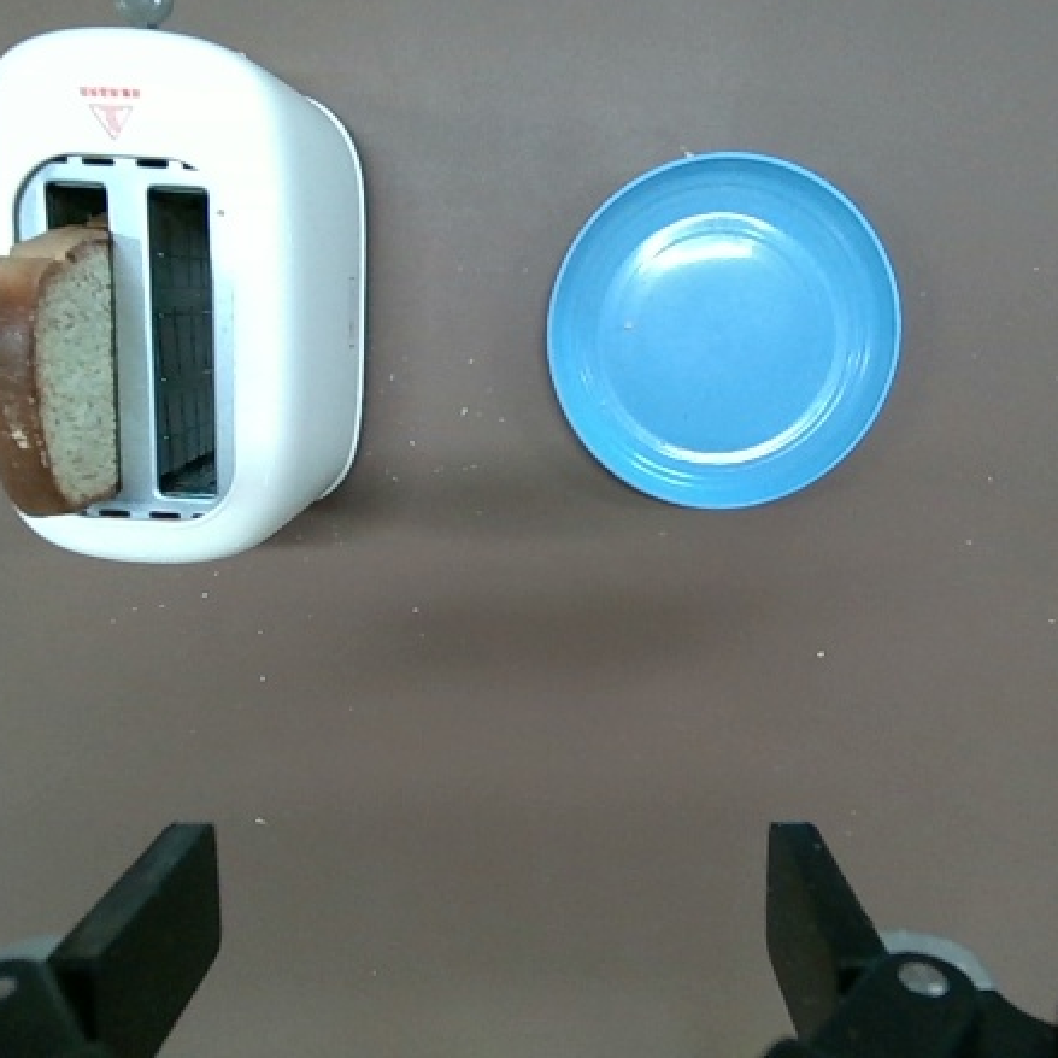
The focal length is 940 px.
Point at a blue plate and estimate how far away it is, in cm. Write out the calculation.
Position in the image: (726, 304)
Edges: (548, 331), (900, 331)
Apparent size = 900 - 548 = 352 px
Physical size ~ 19.7 cm
Depth = focal length * physical size / apparent size = 940 * 19.7 / 352 = 52.6 cm
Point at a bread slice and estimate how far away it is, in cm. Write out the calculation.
Position in the image: (46, 297)
Edges: (40, 236), (51, 513)
Apparent size = sqrt((51 - 40)**2 + (513 - 236)**2) = 277 px
Physical size ~ 10.2 cm
Depth = focal length * physical size / apparent size = 940 * 10.2 / 277 = 34.6 cm
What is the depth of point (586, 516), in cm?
56.8
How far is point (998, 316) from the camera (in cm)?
54.5
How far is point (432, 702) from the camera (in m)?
0.593
